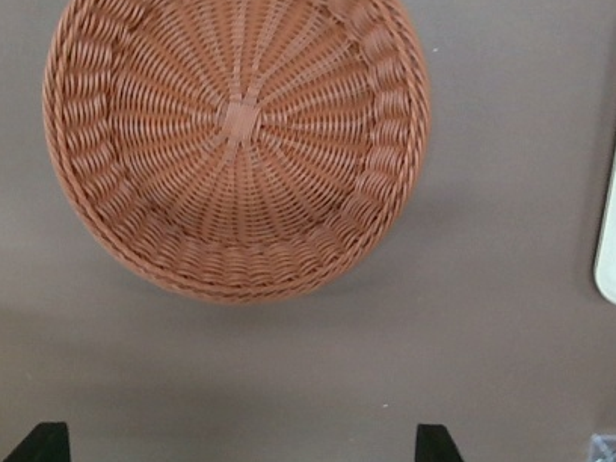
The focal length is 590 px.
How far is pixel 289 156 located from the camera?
494 millimetres

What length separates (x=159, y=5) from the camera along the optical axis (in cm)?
45.9

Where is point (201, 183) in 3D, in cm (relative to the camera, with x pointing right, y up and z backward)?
(-9.1, 4.0, -49.9)

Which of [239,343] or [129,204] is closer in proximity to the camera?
[129,204]

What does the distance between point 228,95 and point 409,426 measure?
1.161 ft

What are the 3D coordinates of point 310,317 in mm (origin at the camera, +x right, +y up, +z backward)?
(2, -81, -541)

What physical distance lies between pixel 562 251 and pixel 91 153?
0.41m

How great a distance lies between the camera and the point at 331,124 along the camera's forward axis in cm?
48.6

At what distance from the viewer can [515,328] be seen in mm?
540

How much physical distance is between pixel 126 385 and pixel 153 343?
2.14 inches

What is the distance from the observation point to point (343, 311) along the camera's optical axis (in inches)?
21.21

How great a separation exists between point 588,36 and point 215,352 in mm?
420

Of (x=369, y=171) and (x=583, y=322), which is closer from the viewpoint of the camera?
(x=369, y=171)

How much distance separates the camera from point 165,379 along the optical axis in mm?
559

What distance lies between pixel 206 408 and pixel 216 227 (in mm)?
188

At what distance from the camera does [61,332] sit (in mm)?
548

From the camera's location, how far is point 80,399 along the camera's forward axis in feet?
1.85

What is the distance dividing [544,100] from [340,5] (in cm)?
18.6

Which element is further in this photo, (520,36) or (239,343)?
(239,343)

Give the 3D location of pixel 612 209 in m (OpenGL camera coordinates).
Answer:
(0.261, 0.018, -0.508)

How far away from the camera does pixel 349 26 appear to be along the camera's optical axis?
18.01 inches
